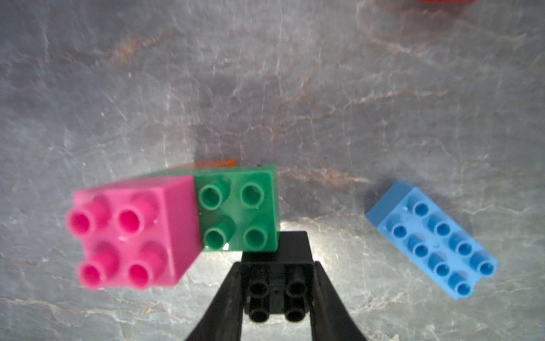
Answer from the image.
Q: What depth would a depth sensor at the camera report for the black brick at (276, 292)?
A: 85 mm
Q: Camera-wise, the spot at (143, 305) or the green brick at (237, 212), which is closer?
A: The green brick at (237, 212)
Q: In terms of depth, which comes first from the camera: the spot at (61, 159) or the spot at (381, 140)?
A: The spot at (381, 140)
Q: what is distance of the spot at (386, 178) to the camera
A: 127 mm
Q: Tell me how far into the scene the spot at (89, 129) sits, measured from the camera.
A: 140 mm
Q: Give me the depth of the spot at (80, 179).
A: 146 mm
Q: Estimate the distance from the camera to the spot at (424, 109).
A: 120 mm
